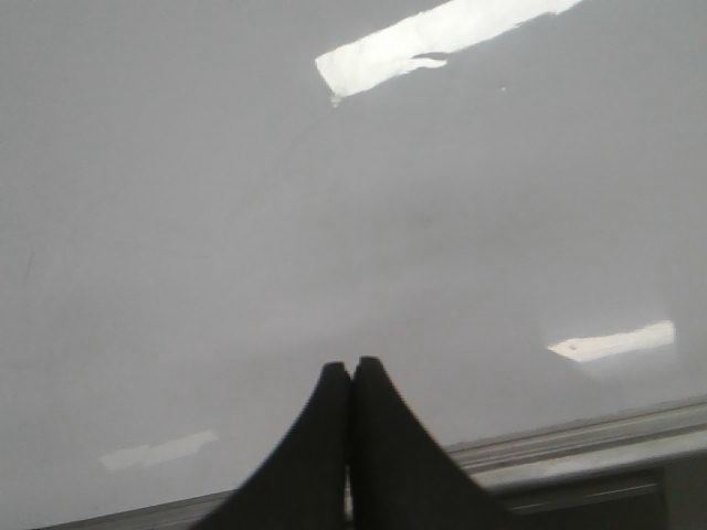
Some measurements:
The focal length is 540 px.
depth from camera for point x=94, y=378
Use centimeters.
Its depth is about 26.3 cm.
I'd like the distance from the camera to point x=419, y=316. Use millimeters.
Depth: 230 mm.
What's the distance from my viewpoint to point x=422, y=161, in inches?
Point x=422, y=161 sits about 9.2 in away.
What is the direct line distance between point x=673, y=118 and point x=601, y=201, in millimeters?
About 41 mm apart.
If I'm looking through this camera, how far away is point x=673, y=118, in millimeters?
It's roughly 212 mm from the lens.
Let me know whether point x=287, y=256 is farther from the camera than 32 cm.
no
